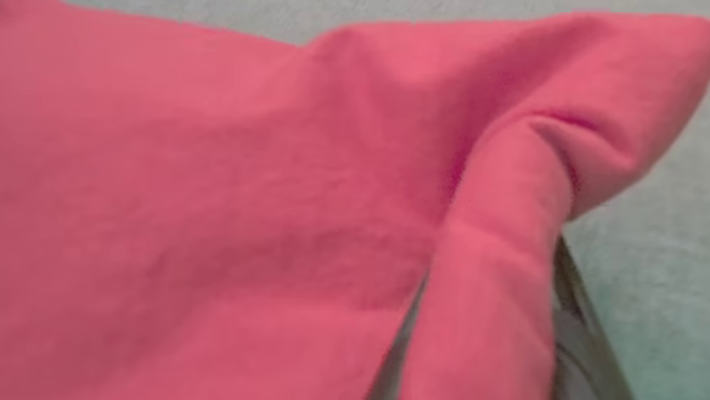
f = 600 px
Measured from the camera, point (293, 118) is 122mm away.
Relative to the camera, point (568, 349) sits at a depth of 70mm.
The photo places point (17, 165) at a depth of 130mm.
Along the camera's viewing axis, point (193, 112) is 128mm out.
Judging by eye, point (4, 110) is 136mm from the camera.
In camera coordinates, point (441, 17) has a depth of 226mm.
